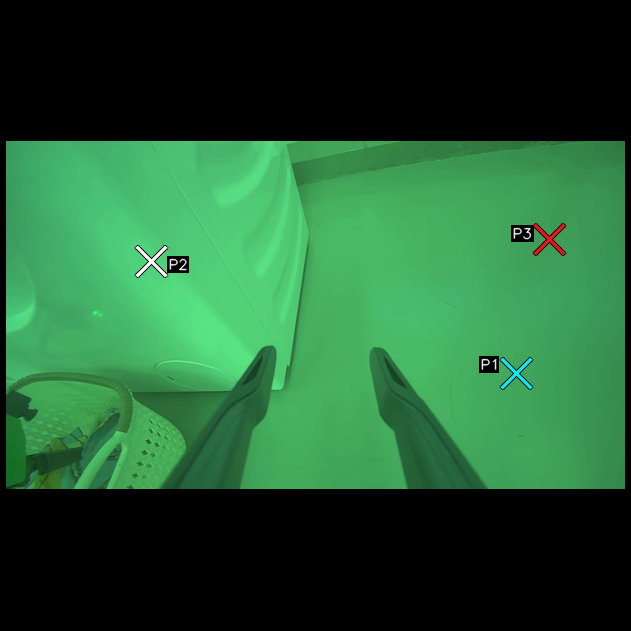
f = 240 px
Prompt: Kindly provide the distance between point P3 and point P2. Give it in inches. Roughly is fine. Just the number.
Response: 24

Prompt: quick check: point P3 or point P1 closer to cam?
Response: point P1

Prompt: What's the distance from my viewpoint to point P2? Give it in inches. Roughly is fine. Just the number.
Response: 6

